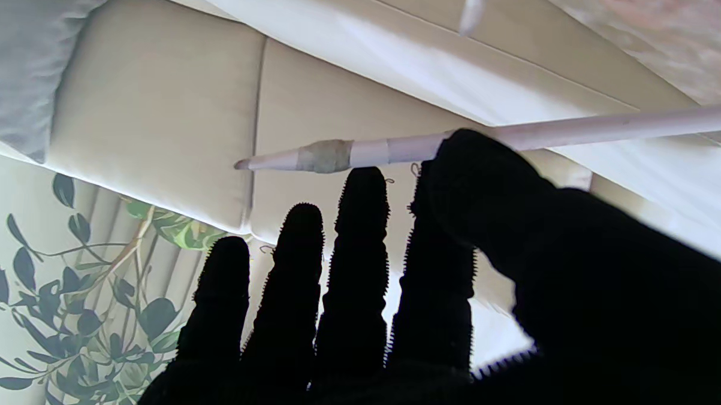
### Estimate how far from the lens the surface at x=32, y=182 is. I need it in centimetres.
32 centimetres

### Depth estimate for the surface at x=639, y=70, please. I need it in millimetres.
408 millimetres

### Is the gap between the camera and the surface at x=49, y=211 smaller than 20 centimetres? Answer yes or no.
no

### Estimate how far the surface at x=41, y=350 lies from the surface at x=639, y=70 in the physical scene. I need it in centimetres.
79 centimetres

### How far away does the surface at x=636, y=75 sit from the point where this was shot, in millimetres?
409 millimetres

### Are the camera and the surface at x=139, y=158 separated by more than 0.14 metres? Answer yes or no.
yes

